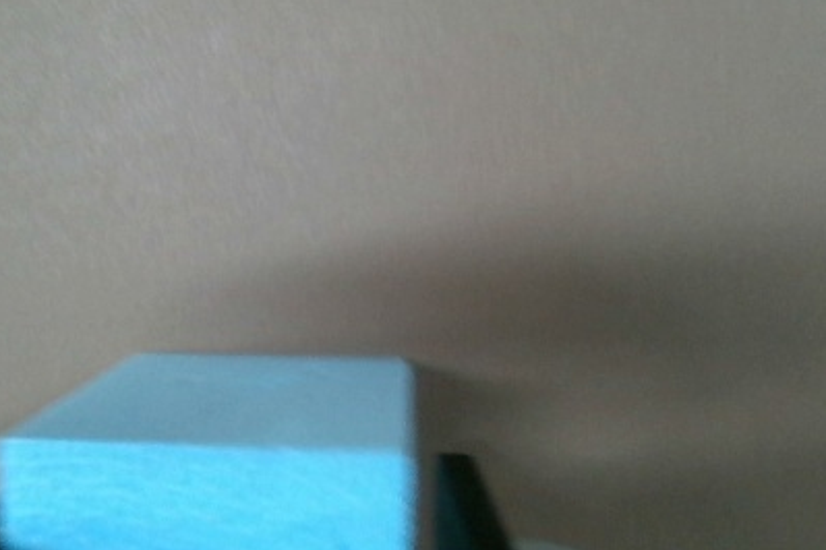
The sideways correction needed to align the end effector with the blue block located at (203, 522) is 0.2 inches left.
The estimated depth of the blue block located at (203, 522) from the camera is 4.4 inches.
